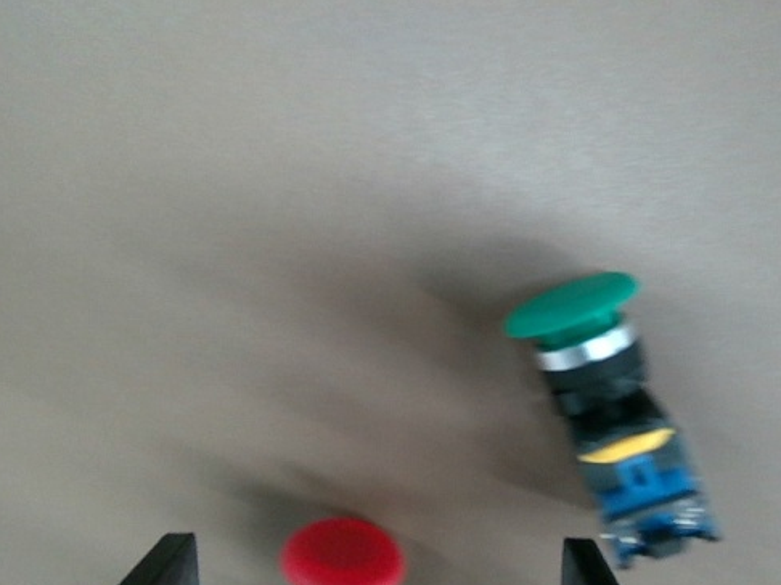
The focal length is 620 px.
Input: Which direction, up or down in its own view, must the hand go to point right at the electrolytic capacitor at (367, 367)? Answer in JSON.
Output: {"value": null}
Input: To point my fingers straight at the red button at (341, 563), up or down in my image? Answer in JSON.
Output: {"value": "down"}
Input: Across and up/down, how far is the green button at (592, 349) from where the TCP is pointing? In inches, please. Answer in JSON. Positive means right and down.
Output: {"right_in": 2.2, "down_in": -2.1}
